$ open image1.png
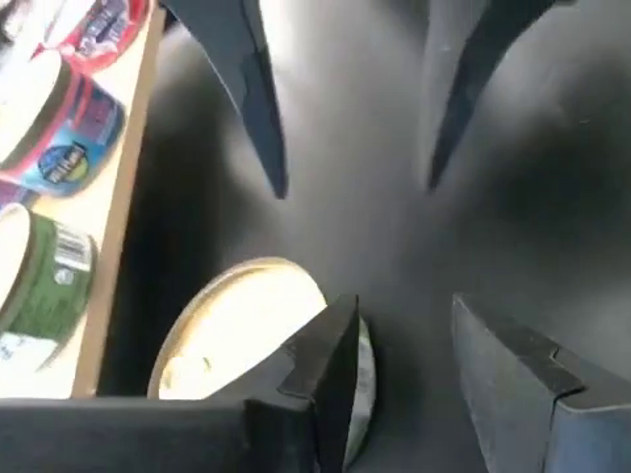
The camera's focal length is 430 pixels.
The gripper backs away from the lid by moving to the right.
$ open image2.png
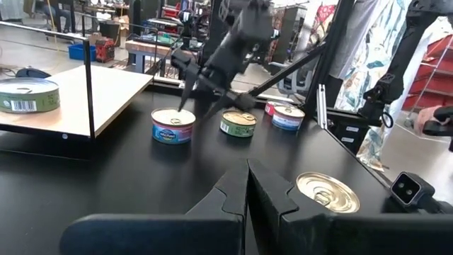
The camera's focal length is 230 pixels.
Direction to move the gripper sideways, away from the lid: left.
